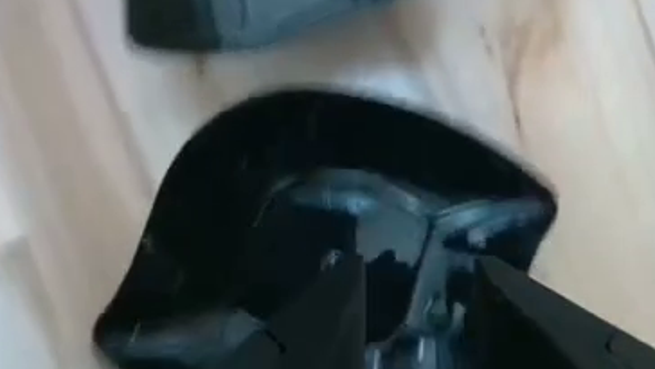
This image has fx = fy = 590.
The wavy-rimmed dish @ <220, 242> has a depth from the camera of 0.137 m.
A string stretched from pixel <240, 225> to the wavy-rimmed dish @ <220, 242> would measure 0.006 m.
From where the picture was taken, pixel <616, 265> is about 0.162 m away.
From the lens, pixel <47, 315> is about 0.152 m away.
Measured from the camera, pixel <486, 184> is 0.143 m away.
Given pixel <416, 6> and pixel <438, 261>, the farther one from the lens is pixel <416, 6>.
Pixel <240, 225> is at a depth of 0.138 m.
